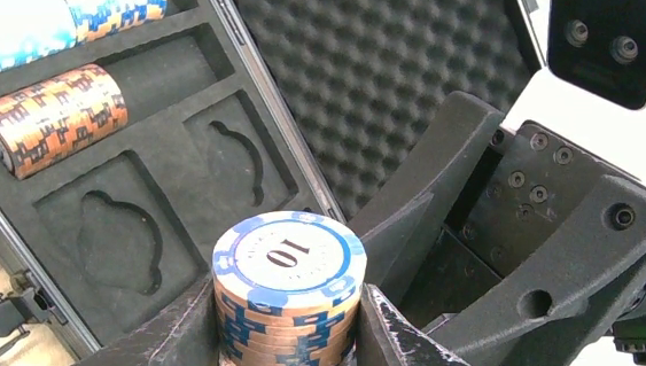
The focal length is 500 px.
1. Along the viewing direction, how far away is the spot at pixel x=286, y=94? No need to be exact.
The spot at pixel x=286, y=94 sits about 41 centimeters away.
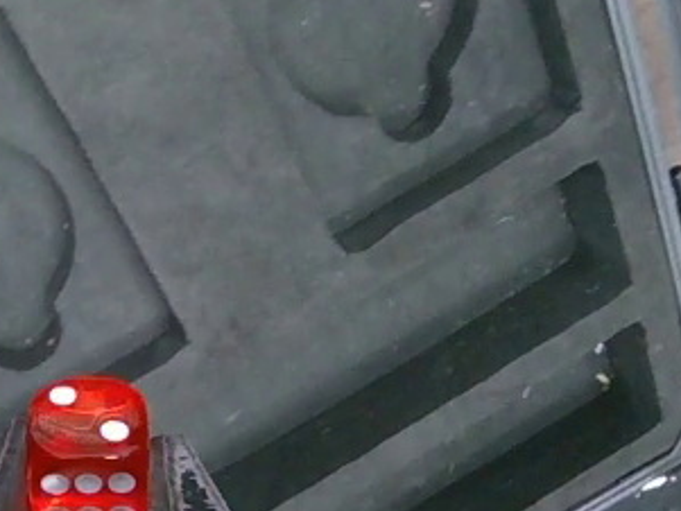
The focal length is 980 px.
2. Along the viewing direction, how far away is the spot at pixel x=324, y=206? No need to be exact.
The spot at pixel x=324, y=206 sits about 23 centimeters away.
